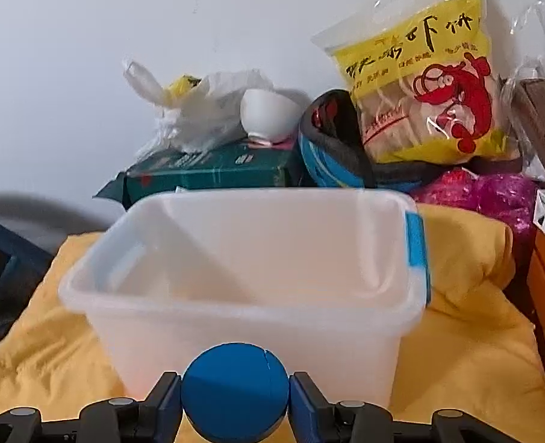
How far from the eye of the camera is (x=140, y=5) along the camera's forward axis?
73.9 centimetres

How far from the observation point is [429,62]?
55.8 cm

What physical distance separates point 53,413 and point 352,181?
1.524 feet

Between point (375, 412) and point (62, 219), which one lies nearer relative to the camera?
point (375, 412)

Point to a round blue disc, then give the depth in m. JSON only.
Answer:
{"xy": [235, 402], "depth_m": 0.125}

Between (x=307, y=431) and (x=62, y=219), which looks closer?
(x=307, y=431)

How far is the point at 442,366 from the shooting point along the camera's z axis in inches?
15.09

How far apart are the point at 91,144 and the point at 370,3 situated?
2.074 feet

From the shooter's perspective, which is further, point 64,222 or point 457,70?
point 64,222

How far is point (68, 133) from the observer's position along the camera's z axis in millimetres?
907

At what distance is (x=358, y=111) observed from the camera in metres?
0.672

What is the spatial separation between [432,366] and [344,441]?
1.105 ft

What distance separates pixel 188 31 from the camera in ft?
2.465

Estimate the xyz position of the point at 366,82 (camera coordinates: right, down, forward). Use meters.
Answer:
(0.141, -0.209, 0.640)

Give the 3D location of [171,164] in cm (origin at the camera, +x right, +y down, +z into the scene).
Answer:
(-16.1, -9.4, 71.0)

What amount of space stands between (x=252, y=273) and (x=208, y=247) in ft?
0.176

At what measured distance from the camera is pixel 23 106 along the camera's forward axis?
88.9 cm

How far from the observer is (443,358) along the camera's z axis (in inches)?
15.36
